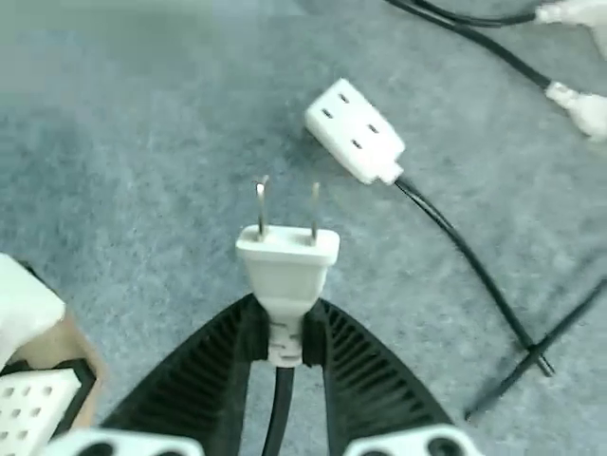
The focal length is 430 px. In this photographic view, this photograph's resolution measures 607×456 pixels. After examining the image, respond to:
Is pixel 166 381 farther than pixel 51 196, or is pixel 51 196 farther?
pixel 51 196

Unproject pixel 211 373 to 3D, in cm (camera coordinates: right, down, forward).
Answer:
(-2.2, 3.2, 9.4)

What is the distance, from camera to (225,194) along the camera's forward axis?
0.230 m

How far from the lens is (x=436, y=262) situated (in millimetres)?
228

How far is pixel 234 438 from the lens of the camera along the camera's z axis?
0.293 feet

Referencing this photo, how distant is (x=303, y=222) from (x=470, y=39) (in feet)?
0.485

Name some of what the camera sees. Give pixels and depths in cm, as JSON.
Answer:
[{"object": "little plastic two-prong plug", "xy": [285, 262], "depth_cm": 9.8}, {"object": "small plastic outlet block", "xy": [355, 130], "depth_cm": 21.8}, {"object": "fuzzy table", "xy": [124, 171], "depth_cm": 22.9}]

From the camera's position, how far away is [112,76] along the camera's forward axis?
23.7 cm

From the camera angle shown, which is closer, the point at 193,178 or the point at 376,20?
the point at 193,178

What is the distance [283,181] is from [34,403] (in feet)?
0.511

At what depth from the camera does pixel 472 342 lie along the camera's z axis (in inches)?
8.73

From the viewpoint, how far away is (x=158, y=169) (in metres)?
0.230

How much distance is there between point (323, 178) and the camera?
233 millimetres

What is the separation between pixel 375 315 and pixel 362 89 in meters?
0.126

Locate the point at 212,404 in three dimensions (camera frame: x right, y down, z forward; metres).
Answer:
(-0.020, 0.035, 0.086)

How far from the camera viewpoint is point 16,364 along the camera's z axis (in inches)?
8.27

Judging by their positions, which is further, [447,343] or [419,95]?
[419,95]

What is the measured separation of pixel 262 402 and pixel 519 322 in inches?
5.41
